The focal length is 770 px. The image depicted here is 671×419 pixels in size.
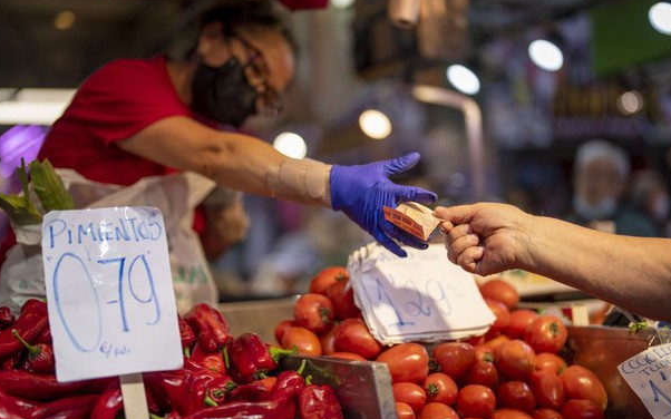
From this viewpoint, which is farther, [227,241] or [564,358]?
[227,241]

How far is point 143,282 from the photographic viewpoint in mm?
1801

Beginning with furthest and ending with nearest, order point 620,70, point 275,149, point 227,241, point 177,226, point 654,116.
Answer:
1. point 654,116
2. point 620,70
3. point 227,241
4. point 177,226
5. point 275,149

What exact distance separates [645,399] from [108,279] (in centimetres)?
148

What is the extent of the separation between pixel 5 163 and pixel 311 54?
433 cm

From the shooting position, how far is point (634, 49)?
7.48 metres

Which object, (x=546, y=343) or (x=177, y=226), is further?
(x=177, y=226)

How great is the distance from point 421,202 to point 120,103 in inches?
50.5

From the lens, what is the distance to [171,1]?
8.44 metres

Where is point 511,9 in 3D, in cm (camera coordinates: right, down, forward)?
(262, -298, 1142)

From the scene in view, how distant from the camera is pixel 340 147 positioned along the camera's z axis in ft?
30.5

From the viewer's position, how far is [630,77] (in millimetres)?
11934

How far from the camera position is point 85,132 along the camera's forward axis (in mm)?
3031

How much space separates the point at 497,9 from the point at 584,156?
10.3 ft

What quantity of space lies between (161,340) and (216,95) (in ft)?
5.03

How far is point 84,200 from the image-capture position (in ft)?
9.49

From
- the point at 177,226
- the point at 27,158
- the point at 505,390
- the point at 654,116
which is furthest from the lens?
the point at 654,116

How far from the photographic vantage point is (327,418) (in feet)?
5.92

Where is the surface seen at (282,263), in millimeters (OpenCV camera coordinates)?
(-739, 755, 10723)

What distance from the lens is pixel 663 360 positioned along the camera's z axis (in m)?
2.16

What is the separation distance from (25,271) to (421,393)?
1431 millimetres

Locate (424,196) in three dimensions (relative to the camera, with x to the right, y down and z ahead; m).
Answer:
(0.26, -0.04, 2.25)

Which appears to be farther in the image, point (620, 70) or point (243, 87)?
point (620, 70)
